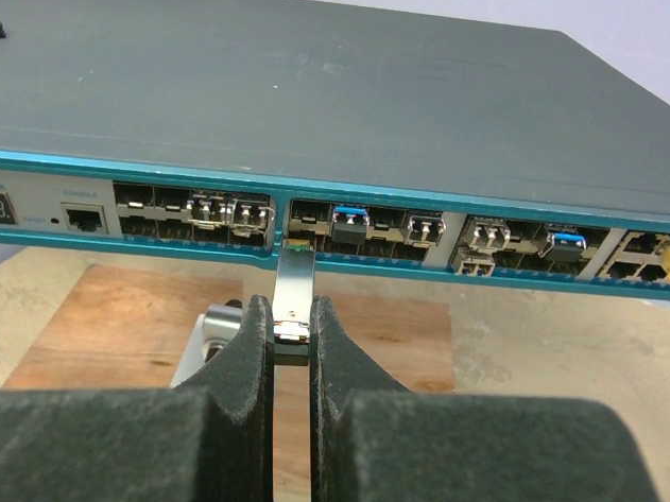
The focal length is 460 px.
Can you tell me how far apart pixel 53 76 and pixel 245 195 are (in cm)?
12.3

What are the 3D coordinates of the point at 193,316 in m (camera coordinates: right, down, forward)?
(-0.157, 0.073, 0.499)

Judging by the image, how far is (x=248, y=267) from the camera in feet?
1.840

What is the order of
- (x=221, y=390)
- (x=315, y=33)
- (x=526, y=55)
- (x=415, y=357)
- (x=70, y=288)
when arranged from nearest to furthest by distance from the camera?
(x=221, y=390) → (x=315, y=33) → (x=526, y=55) → (x=415, y=357) → (x=70, y=288)

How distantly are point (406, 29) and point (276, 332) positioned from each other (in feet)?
1.010

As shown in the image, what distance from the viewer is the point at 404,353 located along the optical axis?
47.0cm

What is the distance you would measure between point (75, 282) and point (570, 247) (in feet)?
1.754

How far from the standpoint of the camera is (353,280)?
1.832ft

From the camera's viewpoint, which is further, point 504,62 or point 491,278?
point 504,62

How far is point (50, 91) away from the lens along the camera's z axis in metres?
0.194

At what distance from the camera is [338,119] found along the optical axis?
0.691 feet

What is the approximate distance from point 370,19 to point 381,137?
200mm

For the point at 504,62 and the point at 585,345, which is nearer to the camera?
the point at 504,62

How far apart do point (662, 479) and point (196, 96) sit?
467mm

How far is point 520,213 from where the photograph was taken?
177mm

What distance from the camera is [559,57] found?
343 millimetres

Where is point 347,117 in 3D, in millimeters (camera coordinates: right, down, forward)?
(5, -61, 213)

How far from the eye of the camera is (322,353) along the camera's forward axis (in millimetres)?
102

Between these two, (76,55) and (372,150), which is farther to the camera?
(76,55)

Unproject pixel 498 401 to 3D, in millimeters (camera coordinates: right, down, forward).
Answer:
(12, 12, 36)

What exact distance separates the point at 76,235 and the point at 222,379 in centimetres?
12.9

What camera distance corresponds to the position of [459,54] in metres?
0.315

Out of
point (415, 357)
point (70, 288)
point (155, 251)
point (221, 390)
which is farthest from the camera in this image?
point (70, 288)
